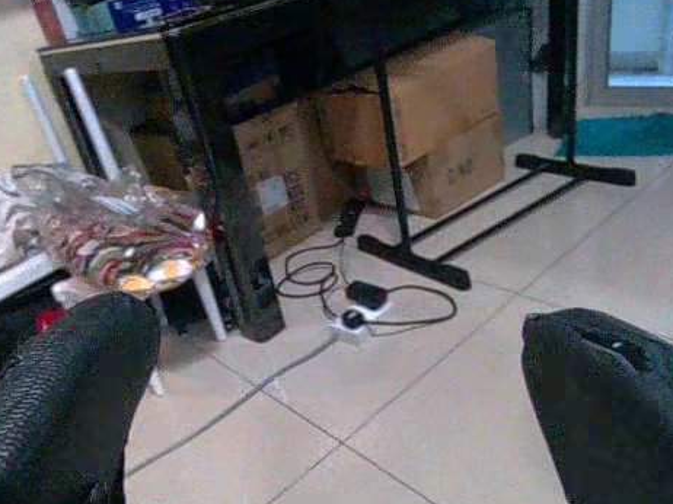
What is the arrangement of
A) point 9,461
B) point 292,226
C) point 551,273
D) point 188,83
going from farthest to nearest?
point 292,226, point 551,273, point 188,83, point 9,461

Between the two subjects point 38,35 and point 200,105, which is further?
point 38,35

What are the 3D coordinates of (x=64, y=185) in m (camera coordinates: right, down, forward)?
(-0.536, -0.131, 1.141)

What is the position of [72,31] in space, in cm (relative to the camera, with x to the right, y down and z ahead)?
(-64.6, -54.0, 143.0)

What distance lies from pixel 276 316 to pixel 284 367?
14.5 centimetres

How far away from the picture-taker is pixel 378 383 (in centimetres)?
113.9

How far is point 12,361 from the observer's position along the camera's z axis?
0.07 metres

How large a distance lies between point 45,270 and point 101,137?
328 millimetres

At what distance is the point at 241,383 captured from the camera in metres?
1.21

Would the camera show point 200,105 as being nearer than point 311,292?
Yes

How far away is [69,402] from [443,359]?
3.755ft

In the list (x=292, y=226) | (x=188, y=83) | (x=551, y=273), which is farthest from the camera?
(x=292, y=226)

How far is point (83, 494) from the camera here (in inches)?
2.59

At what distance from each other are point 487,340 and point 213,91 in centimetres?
71.5

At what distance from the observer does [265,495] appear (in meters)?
0.96

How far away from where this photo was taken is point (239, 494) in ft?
3.18

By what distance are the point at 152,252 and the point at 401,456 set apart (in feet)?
1.95

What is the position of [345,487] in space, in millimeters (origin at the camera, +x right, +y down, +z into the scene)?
(15, 382, 948)

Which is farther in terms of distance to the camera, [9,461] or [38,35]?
[38,35]

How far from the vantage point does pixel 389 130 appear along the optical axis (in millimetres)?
1337

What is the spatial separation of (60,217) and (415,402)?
771 millimetres

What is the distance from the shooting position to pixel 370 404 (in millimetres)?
1096

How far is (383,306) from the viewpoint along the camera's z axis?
4.208 ft
